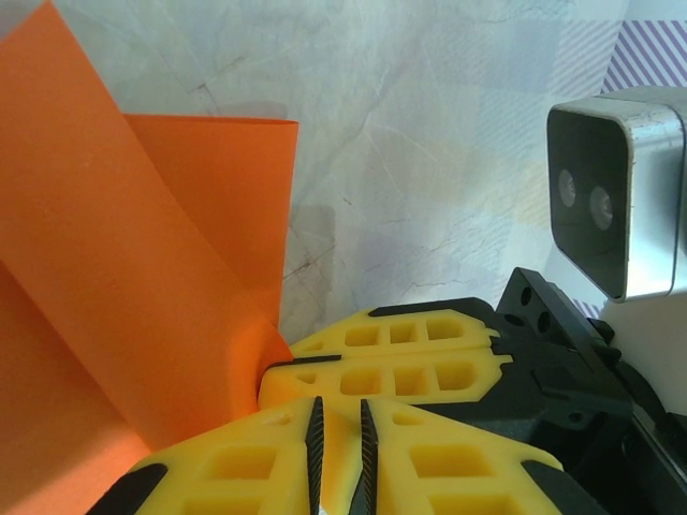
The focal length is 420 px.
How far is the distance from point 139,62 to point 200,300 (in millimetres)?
47

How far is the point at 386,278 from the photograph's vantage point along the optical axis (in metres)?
0.169

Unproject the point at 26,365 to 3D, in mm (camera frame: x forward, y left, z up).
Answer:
(67, 50, -17)

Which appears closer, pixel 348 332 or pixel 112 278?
pixel 112 278

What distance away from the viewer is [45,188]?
0.199 ft

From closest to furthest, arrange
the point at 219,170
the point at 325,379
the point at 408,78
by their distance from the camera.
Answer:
1. the point at 219,170
2. the point at 325,379
3. the point at 408,78

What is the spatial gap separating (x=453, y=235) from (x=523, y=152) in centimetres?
10.5

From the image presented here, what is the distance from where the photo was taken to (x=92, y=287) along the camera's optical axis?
7.0cm

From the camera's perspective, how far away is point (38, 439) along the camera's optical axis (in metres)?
0.072

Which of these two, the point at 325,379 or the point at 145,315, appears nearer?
the point at 145,315

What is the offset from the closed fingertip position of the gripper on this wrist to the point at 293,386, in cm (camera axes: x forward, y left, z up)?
(1.5, 1.2, 0.2)

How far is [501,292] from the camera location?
0.362 meters

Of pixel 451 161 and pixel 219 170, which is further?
pixel 451 161

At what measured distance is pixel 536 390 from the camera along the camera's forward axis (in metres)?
0.096

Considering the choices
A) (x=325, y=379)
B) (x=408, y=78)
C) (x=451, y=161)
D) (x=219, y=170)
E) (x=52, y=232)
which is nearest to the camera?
(x=52, y=232)

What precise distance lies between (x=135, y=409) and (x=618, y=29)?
53.8 centimetres

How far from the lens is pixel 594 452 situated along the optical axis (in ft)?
0.315

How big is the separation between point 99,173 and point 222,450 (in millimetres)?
49

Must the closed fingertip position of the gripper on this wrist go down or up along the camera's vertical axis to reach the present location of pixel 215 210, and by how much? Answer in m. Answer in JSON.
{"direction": "up", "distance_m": 0.045}

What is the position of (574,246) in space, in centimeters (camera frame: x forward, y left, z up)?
(10.9, -6.2, 0.3)

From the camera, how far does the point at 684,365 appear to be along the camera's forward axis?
98 mm

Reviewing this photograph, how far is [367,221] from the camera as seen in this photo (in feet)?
0.466

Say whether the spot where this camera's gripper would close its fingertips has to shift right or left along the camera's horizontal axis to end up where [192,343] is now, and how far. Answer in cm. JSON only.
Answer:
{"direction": "left", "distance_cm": 3.2}

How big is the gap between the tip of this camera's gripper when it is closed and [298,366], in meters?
0.025

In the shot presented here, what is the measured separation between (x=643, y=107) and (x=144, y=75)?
91mm

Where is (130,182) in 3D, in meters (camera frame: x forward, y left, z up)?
(0.070, 0.035, 0.013)

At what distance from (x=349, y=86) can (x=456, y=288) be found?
0.166 metres
